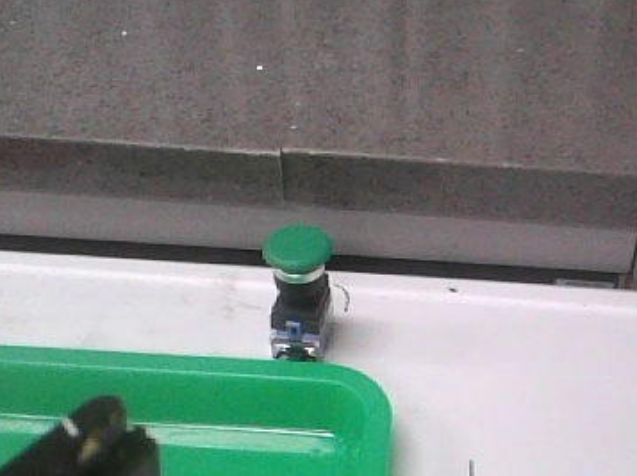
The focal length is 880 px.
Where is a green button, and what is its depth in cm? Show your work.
Pixel: (295, 250)
Edges: (264, 249), (332, 249)
Size in pixels = 332 - 264 = 68 px
Actual size ≈ 3.7 cm
Depth = focal length · actual size / size in pixels = 880 · 3.7 / 68 = 47.9 cm
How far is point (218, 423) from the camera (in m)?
0.47
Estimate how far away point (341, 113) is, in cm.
57.4
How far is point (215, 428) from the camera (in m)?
0.47
